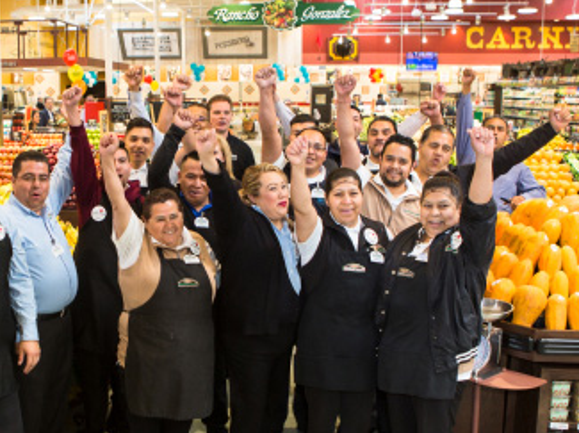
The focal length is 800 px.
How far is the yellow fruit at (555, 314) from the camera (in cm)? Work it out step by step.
Opposite edges: (555, 294), (555, 330)
Actual span ≈ 17.4 cm
Span in pixels = 330 - 294 = 36 px
Depth = focal length * actual span / span in pixels = 800 * 17.4 / 36 = 386.7 cm
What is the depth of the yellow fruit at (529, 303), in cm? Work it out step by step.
Opposite edges: (529, 284), (529, 327)
Actual span ≈ 20.7 cm
Span in pixels = 327 - 284 = 43 px
Depth = focal length * actual span / span in pixels = 800 * 20.7 / 43 = 385.1 cm
